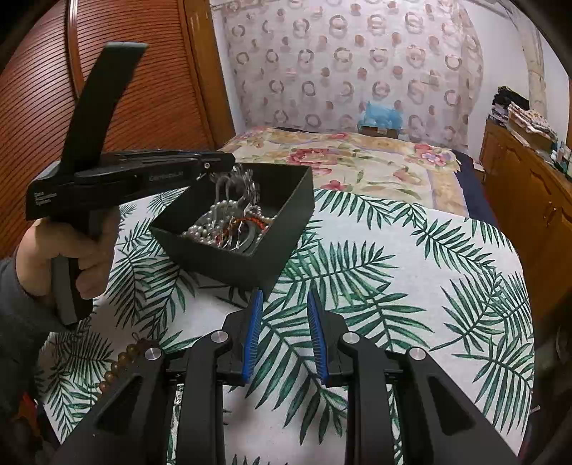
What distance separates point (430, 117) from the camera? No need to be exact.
around 132 centimeters
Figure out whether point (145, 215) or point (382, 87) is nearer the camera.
point (145, 215)
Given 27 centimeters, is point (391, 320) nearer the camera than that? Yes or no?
yes
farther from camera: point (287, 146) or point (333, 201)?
point (287, 146)
